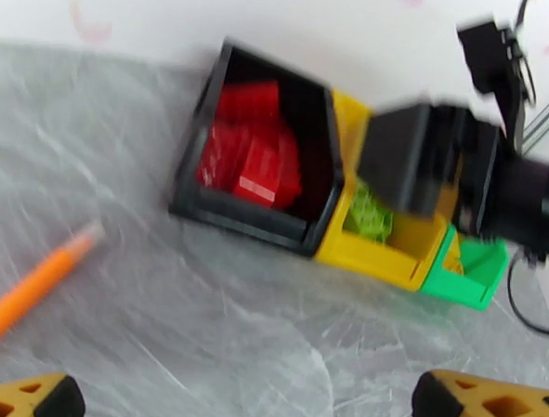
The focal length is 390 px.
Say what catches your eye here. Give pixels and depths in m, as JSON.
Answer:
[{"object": "green bin", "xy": [476, 283], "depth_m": 0.381}]

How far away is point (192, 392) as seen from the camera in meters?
0.233

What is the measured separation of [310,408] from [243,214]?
15.6cm

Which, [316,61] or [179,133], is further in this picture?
[316,61]

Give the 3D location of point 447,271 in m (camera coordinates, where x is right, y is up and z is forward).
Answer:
(0.173, -0.063, 0.358)

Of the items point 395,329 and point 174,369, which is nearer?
point 174,369

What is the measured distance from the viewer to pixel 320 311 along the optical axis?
32.0 centimetres

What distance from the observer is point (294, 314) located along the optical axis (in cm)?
30.7

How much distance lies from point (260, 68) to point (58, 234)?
0.794 ft

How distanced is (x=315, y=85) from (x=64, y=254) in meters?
0.282

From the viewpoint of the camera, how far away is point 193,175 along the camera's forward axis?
0.887 feet

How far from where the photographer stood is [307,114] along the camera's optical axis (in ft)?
1.317

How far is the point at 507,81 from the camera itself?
20.7cm

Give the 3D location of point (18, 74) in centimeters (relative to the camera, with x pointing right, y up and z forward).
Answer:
(-25.2, 13.4, 30.6)

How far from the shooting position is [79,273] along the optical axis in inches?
9.49

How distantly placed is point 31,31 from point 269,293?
368 mm

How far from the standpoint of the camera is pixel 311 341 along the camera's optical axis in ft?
0.983

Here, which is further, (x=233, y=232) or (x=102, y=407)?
(x=233, y=232)
